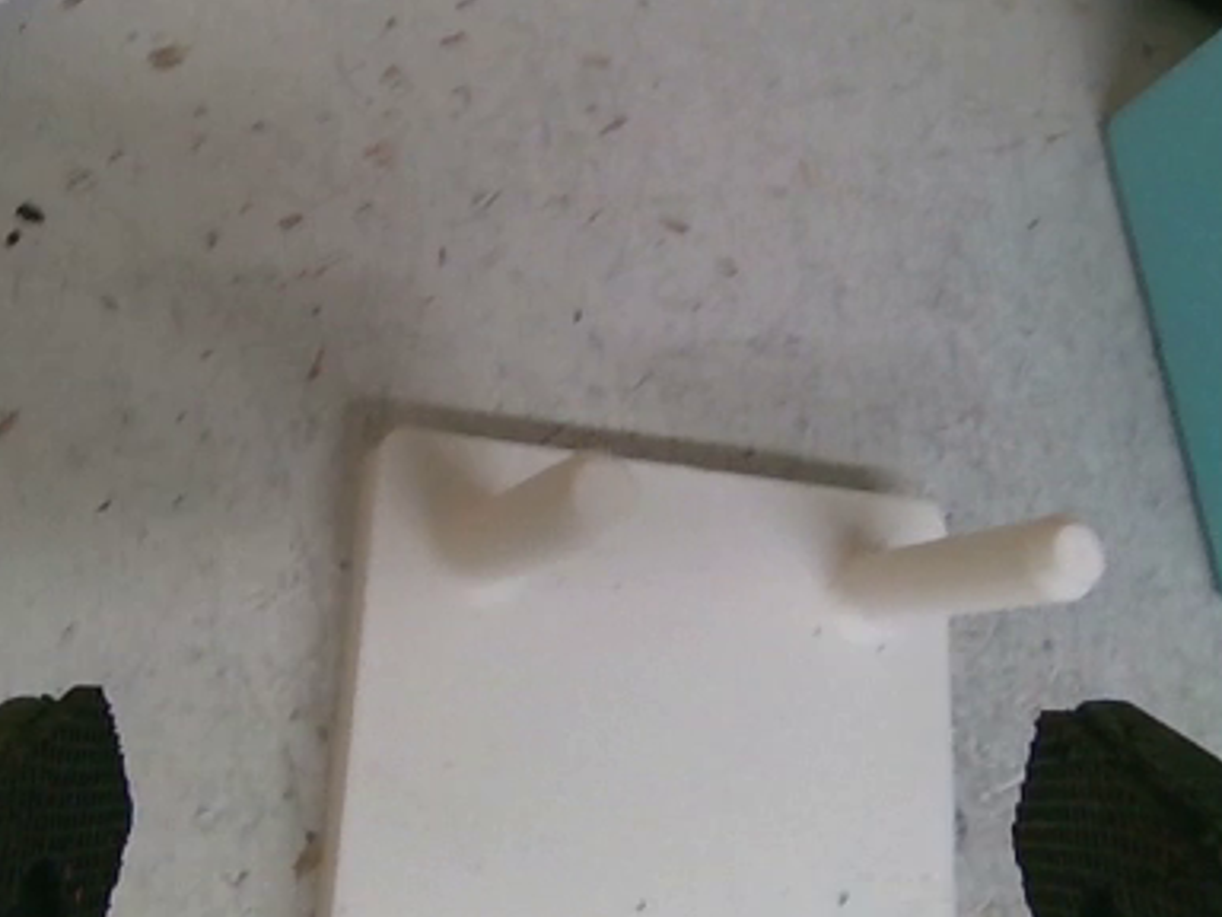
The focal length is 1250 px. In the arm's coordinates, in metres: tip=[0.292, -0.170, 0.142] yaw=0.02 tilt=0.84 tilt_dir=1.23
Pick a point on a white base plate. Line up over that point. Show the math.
White base plate: pixel (638, 832)
Going straight down, the gripper lands at: (322, 767)
Gap right in the picture ~ 0.055 m
Gap up in the picture ~ -0.011 m
Picture right, in the arm's axes = (cos(yaw), sin(yaw)) = (cos(0.02), sin(0.02)) = (1.000, 0.020)
Picture up, in the arm's axes = (-sin(yaw), cos(yaw)) = (-0.020, 1.000)
Move = gap right * picture right + gap up * picture up = 0.055 * (1.000, 0.020) + (-0.011) * (-0.020, 1.000) = (0.055, -0.010) m
Goal = tip + move = (0.292, -0.170) + (0.055, -0.010) = (0.347, -0.180) m
Length of the move = sqrt(0.055**2 + (-0.010)**2) = 0.056 m
Lined up before moving (within 0.02 m)? 0.056 >= 0.02, so no
